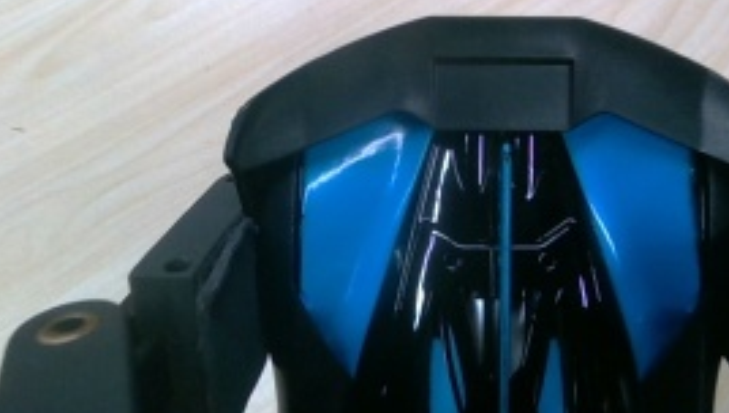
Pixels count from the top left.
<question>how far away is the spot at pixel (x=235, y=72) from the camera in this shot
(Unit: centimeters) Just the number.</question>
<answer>25.6</answer>
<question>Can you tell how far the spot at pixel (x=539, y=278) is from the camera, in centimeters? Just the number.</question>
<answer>7.1</answer>
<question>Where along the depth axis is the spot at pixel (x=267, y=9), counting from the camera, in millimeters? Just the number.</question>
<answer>266</answer>
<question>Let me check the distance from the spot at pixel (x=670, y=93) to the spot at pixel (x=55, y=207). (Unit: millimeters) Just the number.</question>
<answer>228</answer>
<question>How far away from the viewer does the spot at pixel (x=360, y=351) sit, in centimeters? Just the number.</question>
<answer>7.4</answer>
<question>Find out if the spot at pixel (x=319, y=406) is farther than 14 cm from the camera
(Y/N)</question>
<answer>N.</answer>
